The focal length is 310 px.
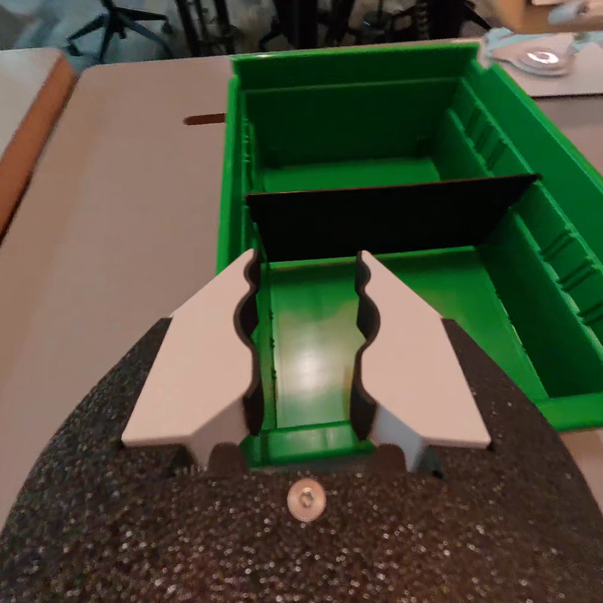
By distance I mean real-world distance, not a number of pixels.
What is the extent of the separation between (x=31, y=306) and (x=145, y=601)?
29.5cm

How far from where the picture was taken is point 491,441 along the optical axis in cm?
6.3

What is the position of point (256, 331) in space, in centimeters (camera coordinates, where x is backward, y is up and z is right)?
(-17.3, -1.6, -2.4)

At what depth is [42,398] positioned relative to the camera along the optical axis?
0.734ft

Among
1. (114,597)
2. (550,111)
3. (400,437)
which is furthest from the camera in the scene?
(550,111)

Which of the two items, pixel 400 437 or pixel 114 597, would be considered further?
pixel 400 437

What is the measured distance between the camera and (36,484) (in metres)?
0.058

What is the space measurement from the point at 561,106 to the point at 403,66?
10.80 inches

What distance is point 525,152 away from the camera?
211 millimetres

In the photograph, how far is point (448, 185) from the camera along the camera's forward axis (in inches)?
7.78

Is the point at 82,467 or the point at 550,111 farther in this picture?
the point at 550,111

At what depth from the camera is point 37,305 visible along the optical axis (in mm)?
259

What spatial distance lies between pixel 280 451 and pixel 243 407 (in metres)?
0.081

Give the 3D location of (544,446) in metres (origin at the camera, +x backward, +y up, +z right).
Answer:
(-0.062, -0.028, 0.049)

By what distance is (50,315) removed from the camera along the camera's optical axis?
255 mm

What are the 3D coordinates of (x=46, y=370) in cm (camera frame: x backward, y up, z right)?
(-23.3, -4.8, -18.3)

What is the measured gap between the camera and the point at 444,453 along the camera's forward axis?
6.2 centimetres

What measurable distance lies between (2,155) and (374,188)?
375 millimetres

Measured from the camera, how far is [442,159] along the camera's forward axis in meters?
0.303

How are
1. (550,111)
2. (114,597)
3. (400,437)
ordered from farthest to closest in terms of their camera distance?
(550,111), (400,437), (114,597)

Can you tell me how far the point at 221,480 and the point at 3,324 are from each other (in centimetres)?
29.5

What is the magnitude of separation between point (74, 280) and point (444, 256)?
319 mm
